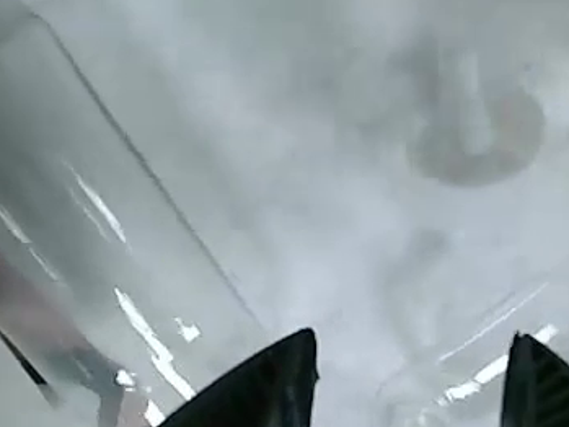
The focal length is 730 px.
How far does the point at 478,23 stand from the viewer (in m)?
0.142

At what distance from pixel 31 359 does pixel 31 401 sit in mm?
11

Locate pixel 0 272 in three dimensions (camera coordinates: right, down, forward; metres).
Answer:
(-0.066, 0.015, 0.184)

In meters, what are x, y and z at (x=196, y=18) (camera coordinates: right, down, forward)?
(-0.017, -0.038, 0.153)

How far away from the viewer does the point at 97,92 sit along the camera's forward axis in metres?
0.162

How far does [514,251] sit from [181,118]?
0.077 metres

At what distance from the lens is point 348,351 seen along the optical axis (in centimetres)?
17.4

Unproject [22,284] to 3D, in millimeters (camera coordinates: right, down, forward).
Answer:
(-62, 17, 184)

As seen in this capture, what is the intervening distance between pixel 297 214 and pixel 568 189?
5.8 centimetres

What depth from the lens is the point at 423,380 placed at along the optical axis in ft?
0.570

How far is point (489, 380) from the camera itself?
6.71 inches

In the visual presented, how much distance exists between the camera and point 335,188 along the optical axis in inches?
6.29

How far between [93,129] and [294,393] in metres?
0.077

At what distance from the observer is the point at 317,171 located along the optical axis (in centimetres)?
15.9

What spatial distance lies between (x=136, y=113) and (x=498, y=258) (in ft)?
0.274

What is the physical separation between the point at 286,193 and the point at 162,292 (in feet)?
0.132

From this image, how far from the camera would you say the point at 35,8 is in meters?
0.158

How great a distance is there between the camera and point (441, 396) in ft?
0.572
